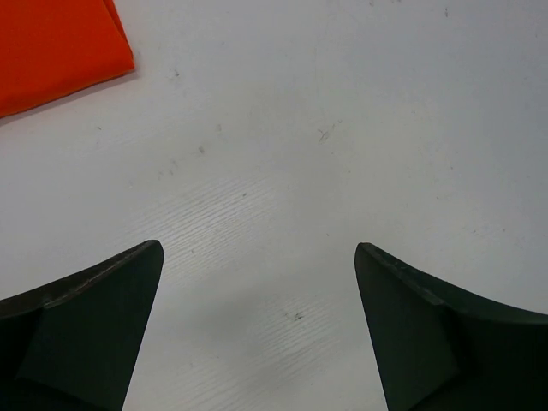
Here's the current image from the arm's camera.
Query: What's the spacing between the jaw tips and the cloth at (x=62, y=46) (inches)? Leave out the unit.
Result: 11.7
